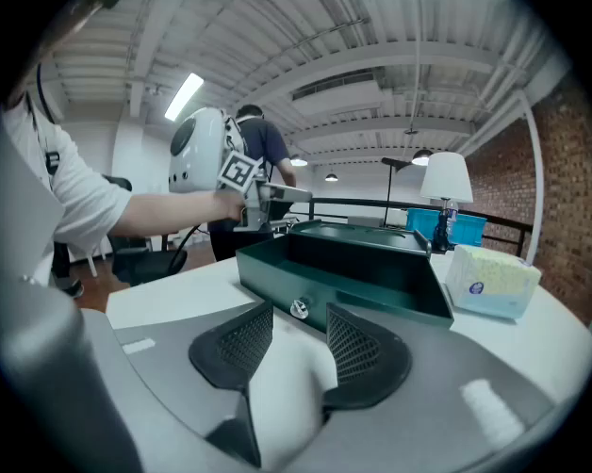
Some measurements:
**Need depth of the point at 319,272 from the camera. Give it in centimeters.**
25.3

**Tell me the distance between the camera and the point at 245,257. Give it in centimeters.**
18.7

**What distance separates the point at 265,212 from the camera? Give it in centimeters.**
30.5

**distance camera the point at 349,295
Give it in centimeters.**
11.8

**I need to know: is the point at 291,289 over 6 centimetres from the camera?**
Yes.

